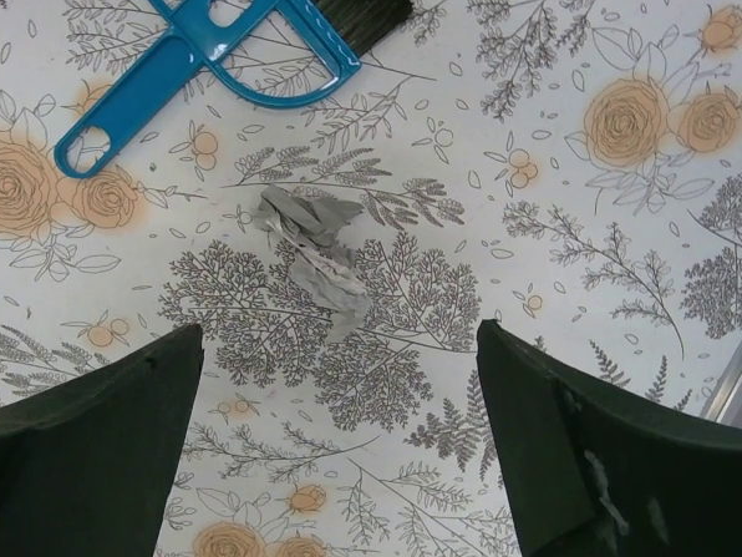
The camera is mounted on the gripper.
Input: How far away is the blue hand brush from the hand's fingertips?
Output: Roughly 135 mm.
